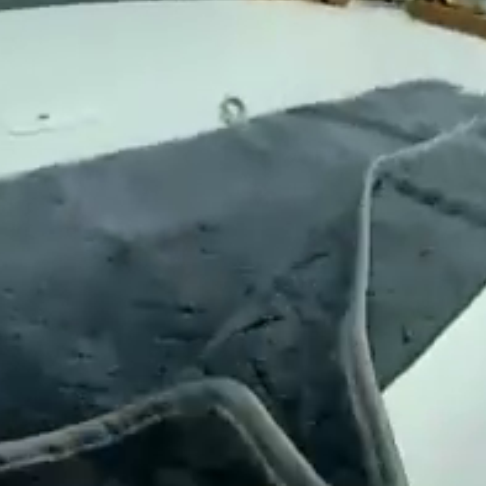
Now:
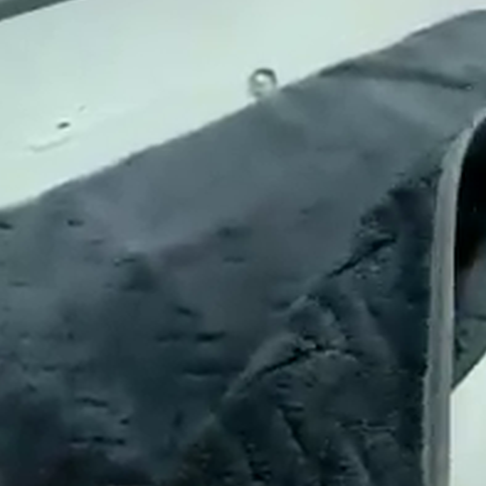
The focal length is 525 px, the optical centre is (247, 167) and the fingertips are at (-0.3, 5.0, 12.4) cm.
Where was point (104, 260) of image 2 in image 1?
[88, 235]
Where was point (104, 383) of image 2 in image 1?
[89, 339]
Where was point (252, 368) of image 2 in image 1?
[228, 337]
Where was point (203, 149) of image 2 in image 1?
[180, 157]
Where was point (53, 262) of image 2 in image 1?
[37, 231]
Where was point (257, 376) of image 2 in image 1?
[233, 342]
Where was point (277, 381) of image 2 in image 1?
[246, 340]
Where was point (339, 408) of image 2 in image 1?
[298, 364]
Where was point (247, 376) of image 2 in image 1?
[224, 342]
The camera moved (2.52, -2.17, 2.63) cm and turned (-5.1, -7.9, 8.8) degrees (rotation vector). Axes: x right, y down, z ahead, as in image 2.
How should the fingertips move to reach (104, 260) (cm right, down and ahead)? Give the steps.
Same point in image 1: (88, 235)
Lens distortion: small
Corrected for the turn = (88, 235) rotated by (5.1, 7.9, -8.8) degrees = (173, 204)
Disparity in x = 173 - 104 = 69 px
Pixels from centre = 173 - 247 = -74 px
Depth = (focal length * move right - pixels from centre * move ahead) / disparity = (525 * 2.52 - (-74) * 2.63) / 69 = (1323 - (-194.62)) / 69 = 1517.62 / 69 = 22.0 cm
Right of the camera ≈ -6.2 cm
Down from the camera ≈ 4.0 cm
Offset = (right, down, depth) - fingertips = (-6.2, 4.0, 22.0) - (-0.3, 5.0, 12.4) = (-5.9, -1.0, 9.6) cm
If I closed now, would that point be between the fingertips? no
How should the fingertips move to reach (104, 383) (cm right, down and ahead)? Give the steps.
Same point in image 1: (89, 339)
Lens distortion: large, but it mostly cancels out here
Corrected for the turn = (89, 339) rotated by (5.1, 7.9, -8.8) degrees = (191, 300)
Disparity in x = 191 - 104 = 87 px
Pixels from centre = 191 - 247 = -56 px
Depth = (focal length * move right - pixels from centre * move ahead) / disparity = (525 * 2.52 - (-56) * 2.63) / 87 = (1323 - (-147.28)) / 87 = 1470.28 / 87 = 16.9 cm
Right of the camera ≈ -5.0 cm
Down from the camera ≈ 7.6 cm
Offset = (right, down, depth) - fingertips = (-5.0, 7.6, 16.9) - (-0.3, 5.0, 12.4) = (-4.7, 2.6, 4.5) cm
If I closed now, would that point be between the fingertips? no
